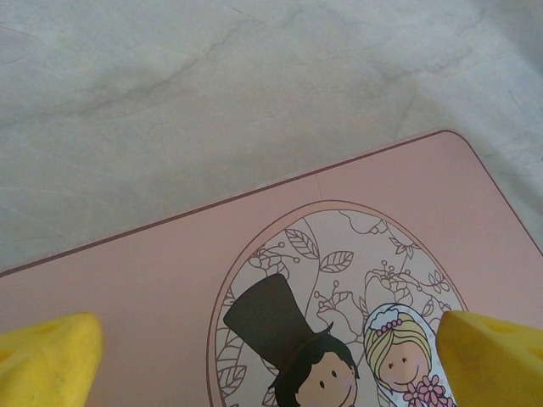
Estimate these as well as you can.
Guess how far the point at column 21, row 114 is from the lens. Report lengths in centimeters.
21.0 cm

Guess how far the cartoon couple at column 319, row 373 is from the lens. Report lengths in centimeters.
12.0 cm

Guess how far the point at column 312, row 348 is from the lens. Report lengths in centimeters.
12.2 cm

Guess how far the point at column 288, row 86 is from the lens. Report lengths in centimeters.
28.3 cm

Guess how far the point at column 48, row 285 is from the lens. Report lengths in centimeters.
10.5 cm

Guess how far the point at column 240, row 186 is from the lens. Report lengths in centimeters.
23.5 cm

